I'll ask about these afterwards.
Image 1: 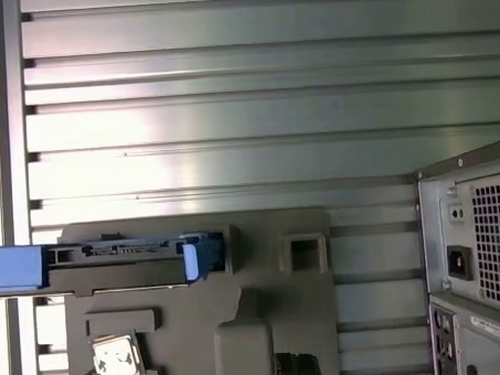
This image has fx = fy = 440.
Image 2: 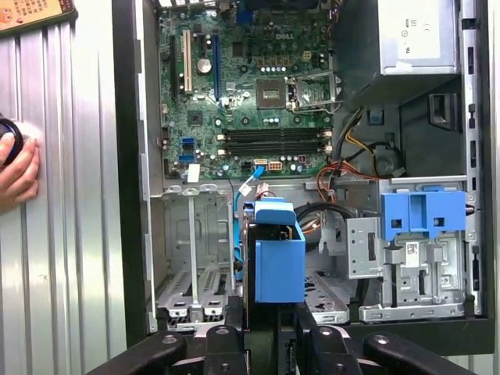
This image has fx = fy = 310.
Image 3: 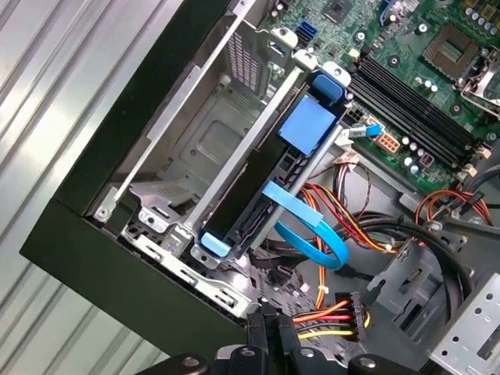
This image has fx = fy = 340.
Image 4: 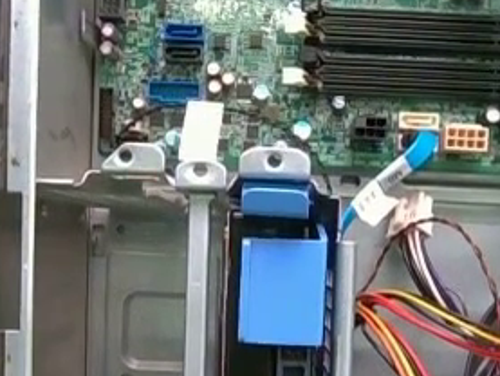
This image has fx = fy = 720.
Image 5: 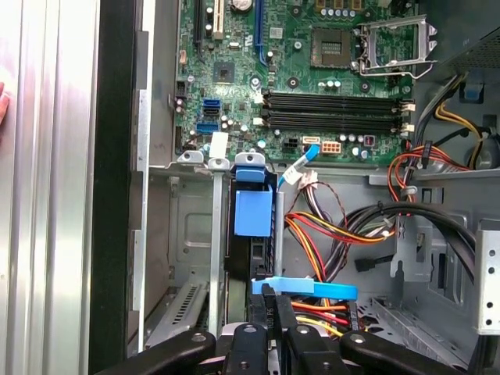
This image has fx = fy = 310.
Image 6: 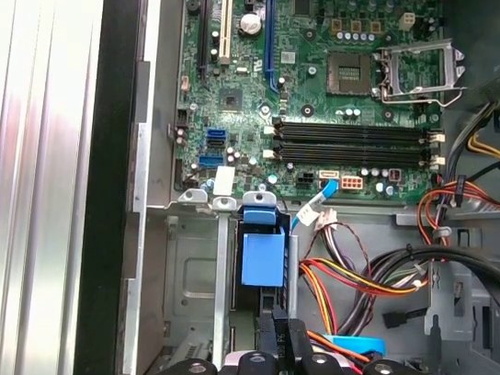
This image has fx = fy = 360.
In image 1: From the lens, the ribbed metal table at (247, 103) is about 371 millimeters away.
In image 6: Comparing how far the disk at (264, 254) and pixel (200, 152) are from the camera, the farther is pixel (200, 152).
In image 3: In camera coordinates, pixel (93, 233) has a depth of 172 millimeters.
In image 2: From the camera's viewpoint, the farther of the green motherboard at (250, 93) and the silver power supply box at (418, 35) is the green motherboard.
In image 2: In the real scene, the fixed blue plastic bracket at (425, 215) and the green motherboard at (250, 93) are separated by 276 millimeters, point to point.
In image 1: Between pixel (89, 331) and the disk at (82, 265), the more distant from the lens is pixel (89, 331).
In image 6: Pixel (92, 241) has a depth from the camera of 169 millimeters.
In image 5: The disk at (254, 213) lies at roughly 177 millimeters from the camera.
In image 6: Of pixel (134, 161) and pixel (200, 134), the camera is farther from pixel (200, 134).
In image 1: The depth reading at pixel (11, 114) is 374 millimeters.
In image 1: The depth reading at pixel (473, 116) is 365 millimeters.
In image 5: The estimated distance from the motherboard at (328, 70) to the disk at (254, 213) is 211 millimeters.
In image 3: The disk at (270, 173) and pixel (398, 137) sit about 190 millimeters from each other.
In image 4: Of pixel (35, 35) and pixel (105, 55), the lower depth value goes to pixel (35, 35).
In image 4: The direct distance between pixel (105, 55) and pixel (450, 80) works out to 148 millimeters.
